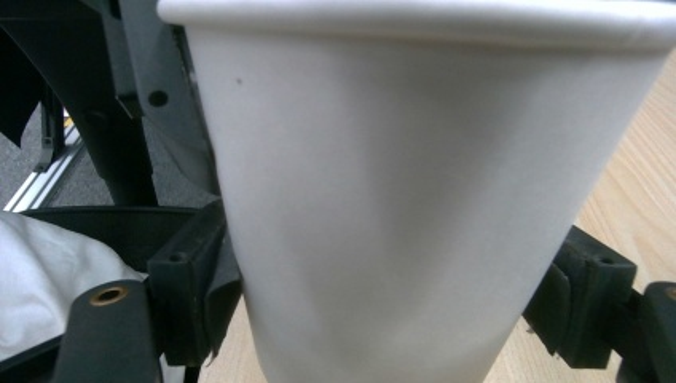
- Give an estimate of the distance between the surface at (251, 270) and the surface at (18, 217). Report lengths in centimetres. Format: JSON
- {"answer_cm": 30.9}
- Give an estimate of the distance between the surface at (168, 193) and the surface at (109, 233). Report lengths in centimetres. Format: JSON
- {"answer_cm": 60.0}
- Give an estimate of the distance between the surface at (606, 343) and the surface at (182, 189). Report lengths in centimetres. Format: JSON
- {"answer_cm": 97.9}
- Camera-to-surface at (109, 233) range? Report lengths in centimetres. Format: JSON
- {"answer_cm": 35.5}
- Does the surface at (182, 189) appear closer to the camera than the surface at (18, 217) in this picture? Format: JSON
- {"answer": false}
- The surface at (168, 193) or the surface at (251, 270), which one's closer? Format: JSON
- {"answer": "surface at (251, 270)"}
